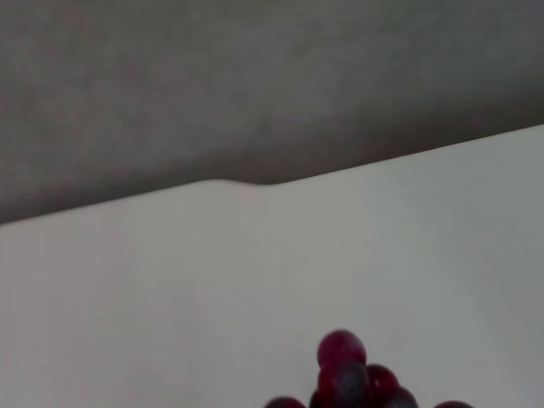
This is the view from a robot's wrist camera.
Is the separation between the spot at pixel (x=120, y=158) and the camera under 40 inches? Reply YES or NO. YES.
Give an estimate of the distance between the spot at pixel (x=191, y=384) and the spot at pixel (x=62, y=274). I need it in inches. Close to 6 inches.
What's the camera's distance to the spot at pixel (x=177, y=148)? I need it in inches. It's 20 inches away.
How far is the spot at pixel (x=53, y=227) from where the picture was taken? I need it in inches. About 19 inches.
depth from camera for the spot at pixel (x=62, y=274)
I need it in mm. Somewhere near 439 millimeters.
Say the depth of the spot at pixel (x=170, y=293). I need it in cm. Approximately 42 centimeters.
